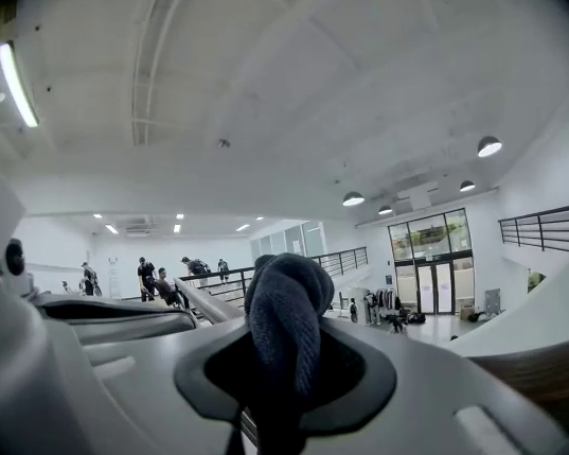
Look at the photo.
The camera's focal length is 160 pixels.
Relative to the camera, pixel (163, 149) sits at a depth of 2.3 metres.
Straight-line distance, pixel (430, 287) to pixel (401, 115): 6.7 metres.
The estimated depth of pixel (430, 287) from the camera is 5.0 metres.
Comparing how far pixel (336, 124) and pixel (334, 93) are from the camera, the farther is pixel (336, 124).
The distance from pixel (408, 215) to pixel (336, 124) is 5.2 metres.
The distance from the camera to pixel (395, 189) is 5.6 metres.
